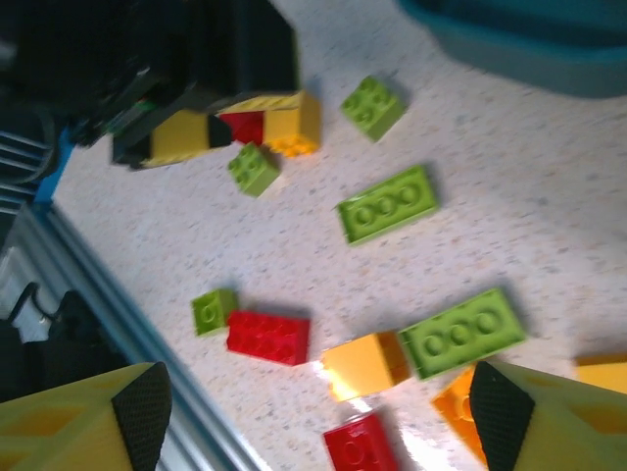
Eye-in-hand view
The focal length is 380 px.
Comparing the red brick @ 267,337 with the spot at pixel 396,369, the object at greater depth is the red brick @ 267,337.
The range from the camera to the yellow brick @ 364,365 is 22.3 centimeters.
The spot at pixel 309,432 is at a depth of 27.0 centimeters.
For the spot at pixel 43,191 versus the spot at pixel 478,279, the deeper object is the spot at pixel 43,191.
